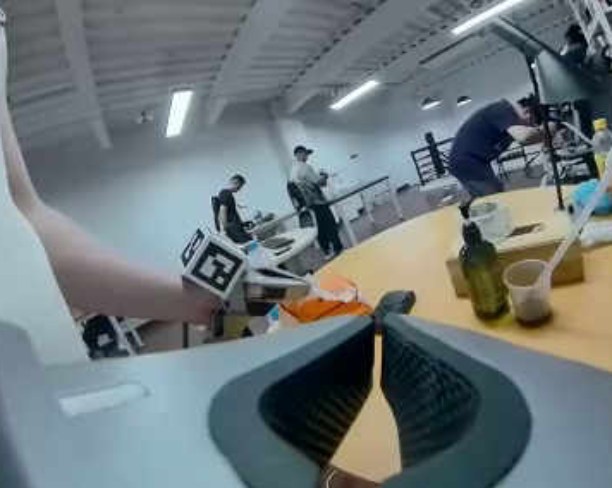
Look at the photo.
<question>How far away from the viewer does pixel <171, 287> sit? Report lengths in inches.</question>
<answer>14</answer>
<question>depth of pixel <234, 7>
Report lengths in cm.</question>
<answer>205</answer>
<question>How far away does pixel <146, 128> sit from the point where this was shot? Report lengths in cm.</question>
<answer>388</answer>
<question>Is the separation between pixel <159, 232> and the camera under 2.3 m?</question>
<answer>no</answer>
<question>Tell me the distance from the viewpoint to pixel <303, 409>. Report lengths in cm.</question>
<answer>8</answer>
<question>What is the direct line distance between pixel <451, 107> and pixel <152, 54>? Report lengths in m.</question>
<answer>4.94</answer>
